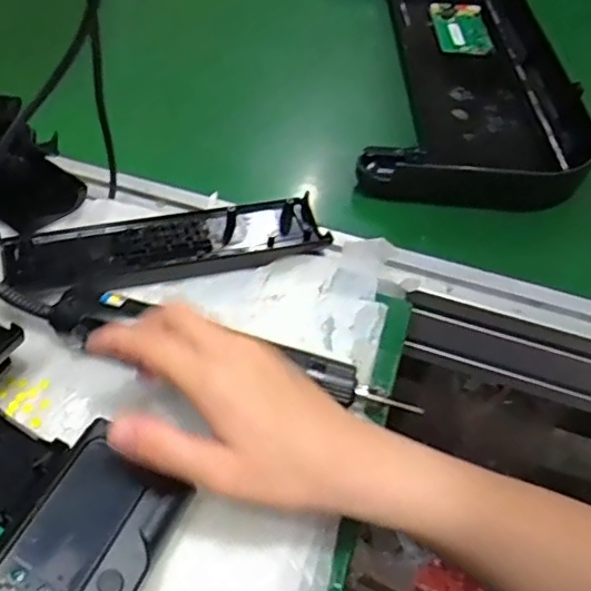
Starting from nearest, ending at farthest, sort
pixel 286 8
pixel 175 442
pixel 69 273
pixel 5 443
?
pixel 175 442, pixel 5 443, pixel 69 273, pixel 286 8

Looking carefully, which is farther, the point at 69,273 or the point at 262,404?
the point at 69,273

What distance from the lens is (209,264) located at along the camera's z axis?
476mm

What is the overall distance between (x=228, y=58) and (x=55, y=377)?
671 mm

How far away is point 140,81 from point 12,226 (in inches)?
21.96

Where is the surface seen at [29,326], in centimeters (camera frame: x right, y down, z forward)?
(-18.1, 2.1, 41.1)

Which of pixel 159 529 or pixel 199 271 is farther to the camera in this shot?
pixel 199 271

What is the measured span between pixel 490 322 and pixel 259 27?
614 millimetres

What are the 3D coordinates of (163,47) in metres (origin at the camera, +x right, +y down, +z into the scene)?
(-0.209, -0.389, 0.965)

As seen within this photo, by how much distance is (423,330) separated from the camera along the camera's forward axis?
52.9 cm

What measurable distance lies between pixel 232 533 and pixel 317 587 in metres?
0.053

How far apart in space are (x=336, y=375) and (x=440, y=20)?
0.564 metres

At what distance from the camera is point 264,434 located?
29.3cm

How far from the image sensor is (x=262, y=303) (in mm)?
459

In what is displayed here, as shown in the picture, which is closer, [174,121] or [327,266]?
[327,266]

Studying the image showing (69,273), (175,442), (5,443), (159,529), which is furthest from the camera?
(69,273)

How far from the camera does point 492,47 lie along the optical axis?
2.496ft

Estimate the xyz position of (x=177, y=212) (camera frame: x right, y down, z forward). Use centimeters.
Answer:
(-10.1, -7.1, 52.5)

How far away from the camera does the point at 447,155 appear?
63.1cm

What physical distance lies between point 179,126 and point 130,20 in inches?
8.56

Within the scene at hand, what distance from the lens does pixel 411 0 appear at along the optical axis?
0.803 metres

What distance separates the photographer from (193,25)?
3.201ft

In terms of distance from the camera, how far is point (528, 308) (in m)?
0.499
